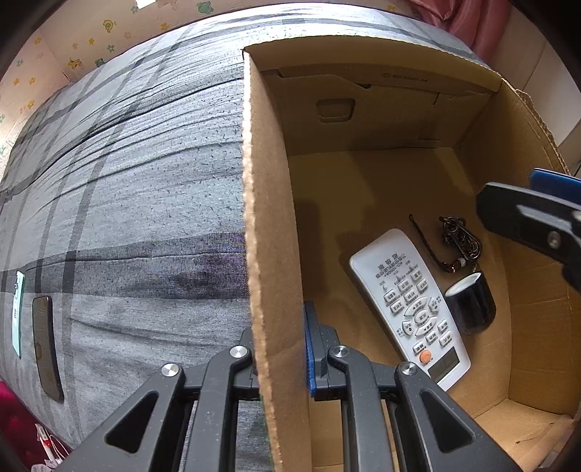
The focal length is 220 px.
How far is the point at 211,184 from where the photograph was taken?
0.629 feet

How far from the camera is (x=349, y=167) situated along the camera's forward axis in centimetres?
18.2

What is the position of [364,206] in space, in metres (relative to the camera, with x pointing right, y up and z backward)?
(0.062, 0.036, -0.171)

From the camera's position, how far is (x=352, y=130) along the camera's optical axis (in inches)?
6.49

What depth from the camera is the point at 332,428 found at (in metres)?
0.123

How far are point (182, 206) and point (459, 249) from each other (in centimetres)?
24.5

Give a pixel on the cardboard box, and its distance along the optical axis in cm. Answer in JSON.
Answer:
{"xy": [271, 232], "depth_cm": 7.0}

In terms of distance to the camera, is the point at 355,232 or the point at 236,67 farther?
the point at 236,67

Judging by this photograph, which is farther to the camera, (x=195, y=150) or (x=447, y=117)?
(x=195, y=150)

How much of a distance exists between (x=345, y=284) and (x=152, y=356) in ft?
0.541

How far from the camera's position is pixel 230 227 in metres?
0.176

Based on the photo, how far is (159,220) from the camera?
0.607 feet

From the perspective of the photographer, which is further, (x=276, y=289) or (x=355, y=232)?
(x=355, y=232)

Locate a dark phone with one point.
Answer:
(45,349)

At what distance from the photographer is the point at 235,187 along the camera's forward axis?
0.617 ft

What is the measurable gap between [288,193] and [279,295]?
49 mm

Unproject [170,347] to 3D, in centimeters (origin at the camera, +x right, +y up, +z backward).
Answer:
(-9.2, -7.6, -14.8)

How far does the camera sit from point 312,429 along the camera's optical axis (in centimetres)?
12.4

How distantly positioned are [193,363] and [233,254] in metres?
0.091
